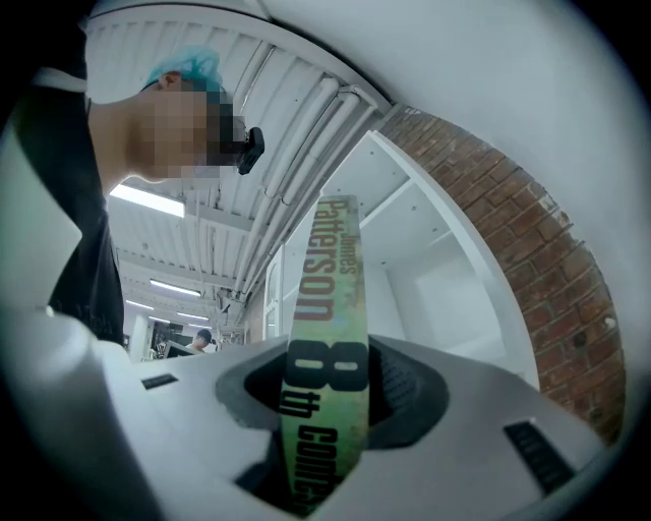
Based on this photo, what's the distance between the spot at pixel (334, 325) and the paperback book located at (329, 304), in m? 0.013 m
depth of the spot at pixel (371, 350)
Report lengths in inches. Somewhere near 3.2 in.
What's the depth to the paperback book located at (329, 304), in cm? Depth: 9.2 cm.
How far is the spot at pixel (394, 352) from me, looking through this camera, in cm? I'd estimate 7.0 cm.
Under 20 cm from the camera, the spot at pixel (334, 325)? Yes.
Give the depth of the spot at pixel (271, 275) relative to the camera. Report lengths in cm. 93.5 cm or so.
